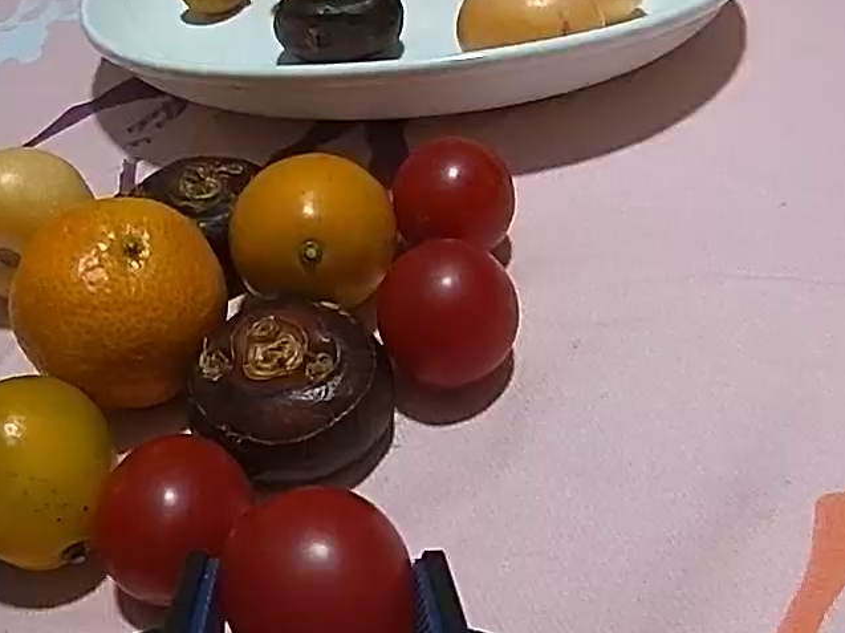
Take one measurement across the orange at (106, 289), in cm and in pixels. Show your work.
Real size ≈ 4.2 cm
Edge pixels: (28, 246), (202, 343)
Apparent size = √((202 - 28)² + (343 - 246)²) = 199 px
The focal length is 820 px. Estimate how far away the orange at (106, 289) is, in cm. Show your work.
Depth = focal length × real size / apparent size = 820 × 4.2 / 199 = 17.3 cm
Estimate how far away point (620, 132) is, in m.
0.22
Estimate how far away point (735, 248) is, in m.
0.18
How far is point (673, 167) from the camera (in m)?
0.20
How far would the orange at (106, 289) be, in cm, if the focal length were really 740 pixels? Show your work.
Depth = focal length × real size / apparent size = 740 × 4.2 / 199 = 15.6 cm
